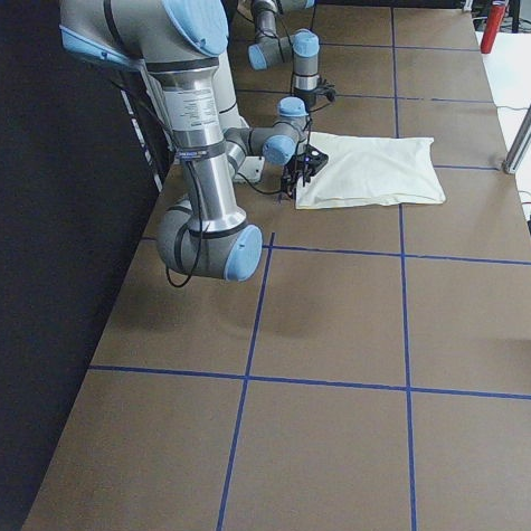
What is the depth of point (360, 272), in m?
1.199
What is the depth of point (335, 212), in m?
1.331
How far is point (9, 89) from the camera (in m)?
0.769
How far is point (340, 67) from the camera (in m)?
1.822
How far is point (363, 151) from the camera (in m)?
1.490
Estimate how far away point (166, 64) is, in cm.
62.7
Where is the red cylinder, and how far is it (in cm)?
(494, 24), 197.5 cm
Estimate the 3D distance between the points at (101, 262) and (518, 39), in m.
2.268
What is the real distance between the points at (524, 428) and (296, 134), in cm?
91.2
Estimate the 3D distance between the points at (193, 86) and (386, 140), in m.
0.966
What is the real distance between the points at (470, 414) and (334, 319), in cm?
40.1
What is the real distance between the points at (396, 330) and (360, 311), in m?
0.109
